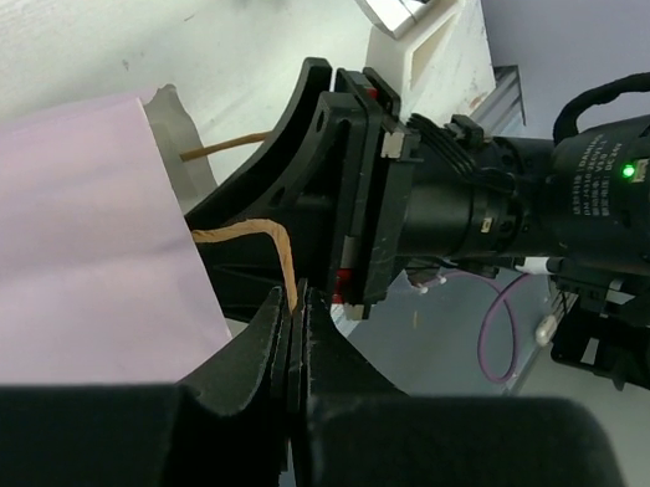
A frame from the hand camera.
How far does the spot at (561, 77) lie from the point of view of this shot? 67.7 centimetres.
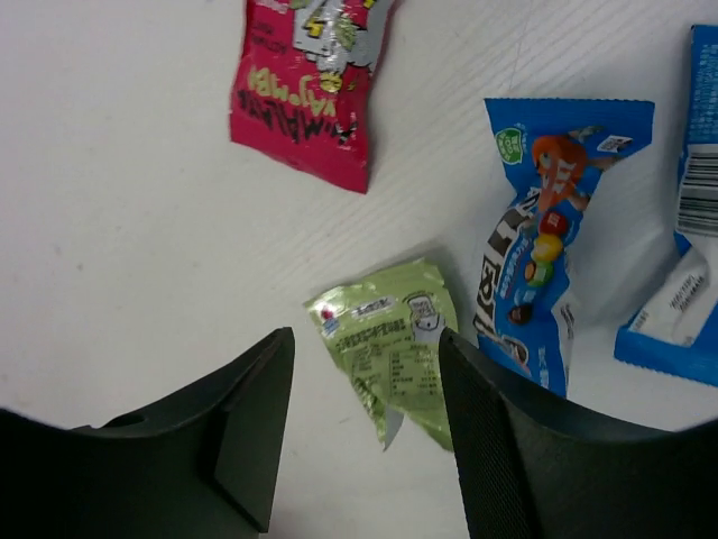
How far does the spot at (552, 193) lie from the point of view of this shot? 15.6 centimetres.
